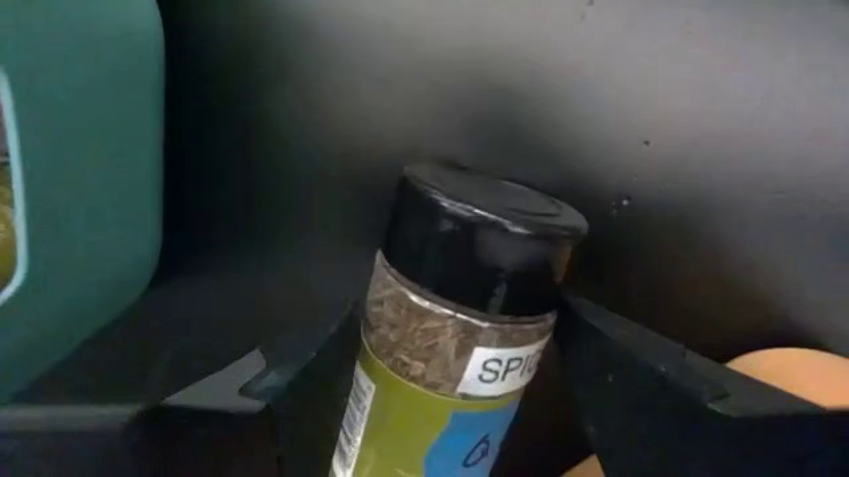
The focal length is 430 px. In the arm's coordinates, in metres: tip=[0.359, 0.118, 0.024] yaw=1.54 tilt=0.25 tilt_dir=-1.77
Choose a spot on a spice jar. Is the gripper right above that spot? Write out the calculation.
Spice jar: pixel (458, 330)
Going straight down, the gripper lands at: (465, 312)
Error right in the image ≈ 0.003 m
Error up in the image ≈ 0.008 m (measured parallel to the ground, though from here the point appears below the landing spot)
Image right, in the arm's axes = (cos(yaw), sin(yaw)) = (cos(1.54), sin(1.54)) = (0.031, 1.000)
Image up, in the arm's axes = (-sin(yaw), cos(yaw)) = (-1.000, 0.031)
Move = error right × image right + error up × image up = 0.003 × (0.031, 1.000) + 0.008 × (-1.000, 0.031) = (-0.008, 0.003) m
Goal = tip + move = (0.359, 0.118) + (-0.008, 0.003) = (0.351, 0.121) m
Length of the move = √((-0.008)² + 0.003²) = 0.009 m
Lined up (within 0.02 m)? 0.009 < 0.02, so yes
